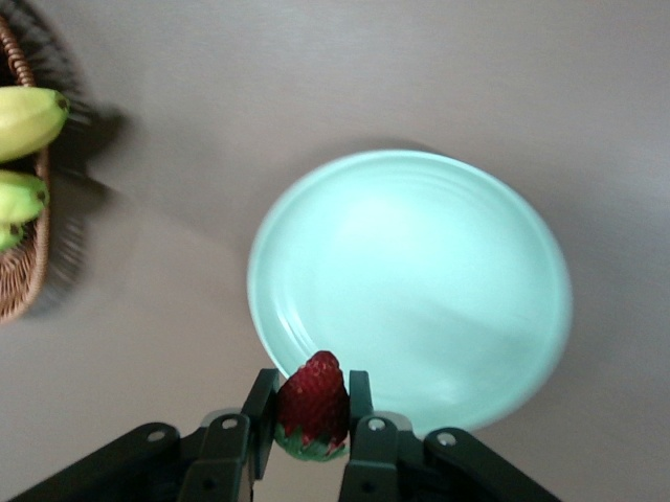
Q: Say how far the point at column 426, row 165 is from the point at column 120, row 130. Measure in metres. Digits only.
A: 0.217
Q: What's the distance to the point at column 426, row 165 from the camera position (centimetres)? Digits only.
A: 23.8
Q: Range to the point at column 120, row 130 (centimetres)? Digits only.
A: 28.9
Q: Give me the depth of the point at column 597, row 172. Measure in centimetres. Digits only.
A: 23.3
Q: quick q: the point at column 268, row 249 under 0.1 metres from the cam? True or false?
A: False.
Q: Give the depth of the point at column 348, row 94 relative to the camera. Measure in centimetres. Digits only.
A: 24.9
